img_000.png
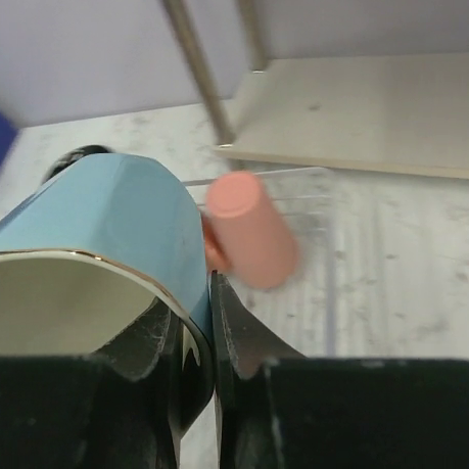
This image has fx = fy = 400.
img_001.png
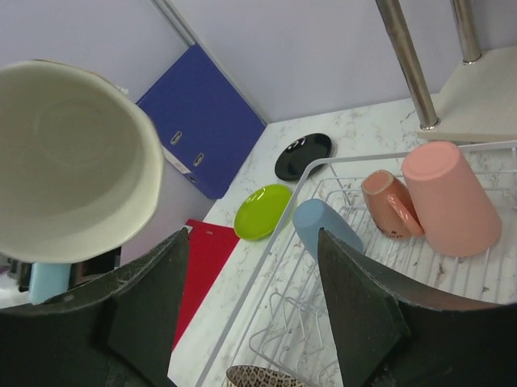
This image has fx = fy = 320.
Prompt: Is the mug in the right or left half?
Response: right

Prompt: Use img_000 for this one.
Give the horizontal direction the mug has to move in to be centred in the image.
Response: right

